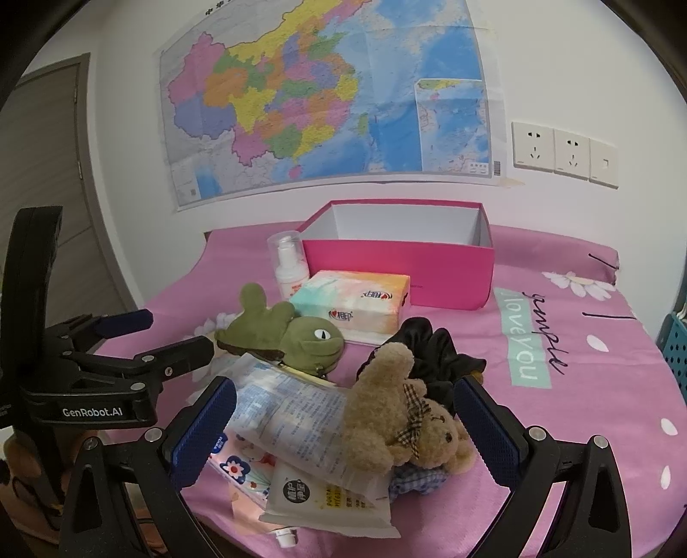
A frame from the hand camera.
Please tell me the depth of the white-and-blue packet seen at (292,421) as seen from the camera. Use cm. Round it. Somewhere near 17 cm.
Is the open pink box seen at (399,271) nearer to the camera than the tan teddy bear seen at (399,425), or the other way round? The tan teddy bear, it seems.
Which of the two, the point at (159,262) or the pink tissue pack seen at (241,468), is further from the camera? That's the point at (159,262).
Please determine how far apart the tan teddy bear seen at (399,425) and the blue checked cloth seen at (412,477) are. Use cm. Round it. Roughly 4 cm in a straight line.
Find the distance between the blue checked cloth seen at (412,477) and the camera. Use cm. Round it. I'd estimate 14 cm.
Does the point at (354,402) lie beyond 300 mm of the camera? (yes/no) no
